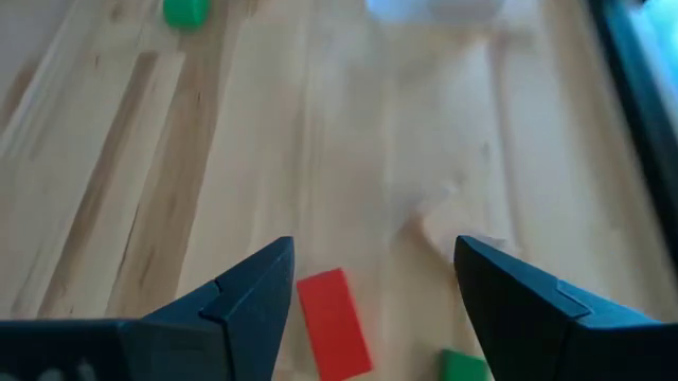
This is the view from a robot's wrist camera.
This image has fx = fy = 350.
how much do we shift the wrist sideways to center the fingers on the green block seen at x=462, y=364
5.5 centimetres to the right
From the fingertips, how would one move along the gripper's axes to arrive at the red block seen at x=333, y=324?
1.8 centimetres to the left, 8.8 centimetres down, 6.6 centimetres forward
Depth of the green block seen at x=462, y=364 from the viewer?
19.3 centimetres
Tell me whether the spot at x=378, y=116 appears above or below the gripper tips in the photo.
above
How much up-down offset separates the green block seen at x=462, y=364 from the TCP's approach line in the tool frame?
10.3 centimetres down
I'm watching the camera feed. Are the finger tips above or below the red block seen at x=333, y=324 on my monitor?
above
